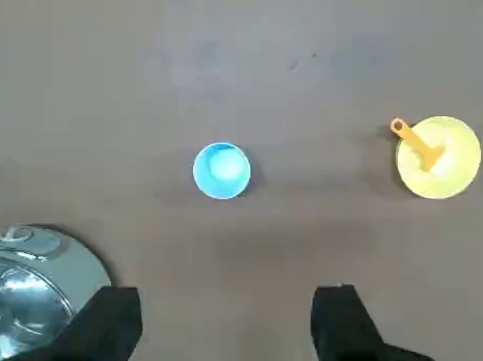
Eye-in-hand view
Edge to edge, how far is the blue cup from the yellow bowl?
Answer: 21.7 centimeters
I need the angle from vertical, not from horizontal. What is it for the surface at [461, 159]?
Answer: 23°
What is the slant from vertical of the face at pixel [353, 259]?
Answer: 90°
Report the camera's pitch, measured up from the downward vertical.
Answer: 11°
